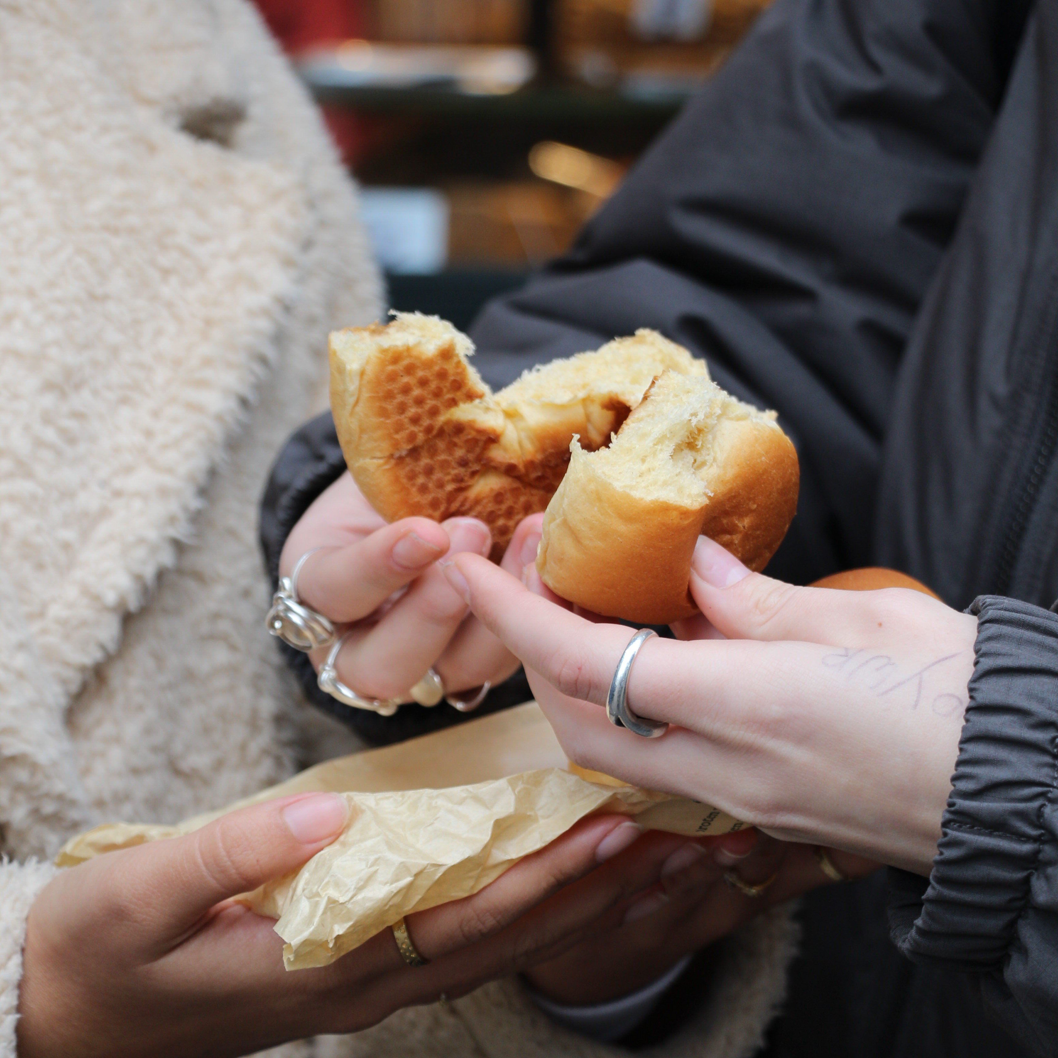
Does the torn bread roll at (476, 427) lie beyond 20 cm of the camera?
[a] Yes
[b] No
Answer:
a
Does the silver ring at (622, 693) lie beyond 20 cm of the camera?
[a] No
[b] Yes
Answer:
b
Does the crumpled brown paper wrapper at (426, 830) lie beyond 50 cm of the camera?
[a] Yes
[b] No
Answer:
b
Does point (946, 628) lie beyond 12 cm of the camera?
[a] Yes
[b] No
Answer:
a
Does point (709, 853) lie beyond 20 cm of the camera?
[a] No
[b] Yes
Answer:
b
